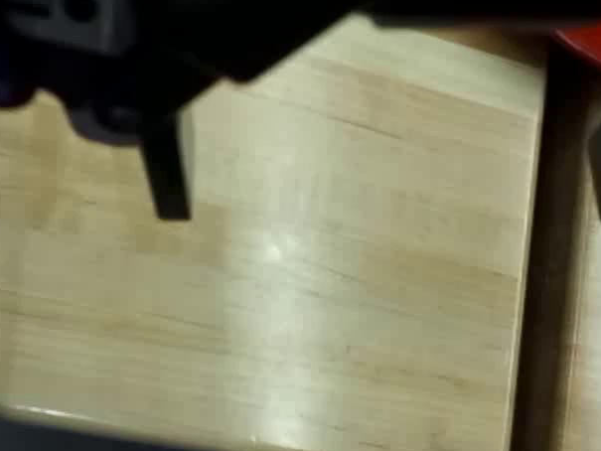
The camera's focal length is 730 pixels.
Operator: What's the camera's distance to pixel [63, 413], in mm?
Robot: roughly 230 millimeters
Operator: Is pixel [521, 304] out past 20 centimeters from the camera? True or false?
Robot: true
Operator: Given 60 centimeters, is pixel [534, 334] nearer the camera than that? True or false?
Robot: true
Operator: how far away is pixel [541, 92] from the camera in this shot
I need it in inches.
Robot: roughly 12.5 inches
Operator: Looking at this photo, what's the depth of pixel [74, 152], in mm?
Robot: roughly 247 millimeters
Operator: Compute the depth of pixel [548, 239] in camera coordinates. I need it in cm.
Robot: roughly 32.0 centimeters
